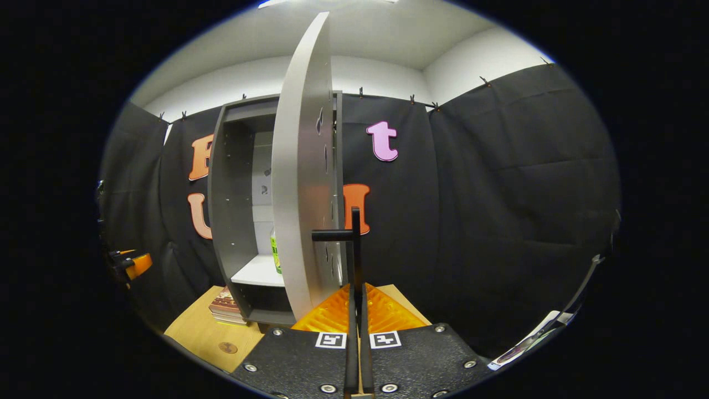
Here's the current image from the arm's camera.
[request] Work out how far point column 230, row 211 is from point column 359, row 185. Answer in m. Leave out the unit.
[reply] 0.719
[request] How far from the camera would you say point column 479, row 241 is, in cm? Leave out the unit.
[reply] 81.5
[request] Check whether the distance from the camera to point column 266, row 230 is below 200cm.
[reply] Yes.
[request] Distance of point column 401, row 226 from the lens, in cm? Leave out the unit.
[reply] 110.0
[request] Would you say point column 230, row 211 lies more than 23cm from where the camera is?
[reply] Yes.
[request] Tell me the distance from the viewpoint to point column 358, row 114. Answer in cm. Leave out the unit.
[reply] 105.9
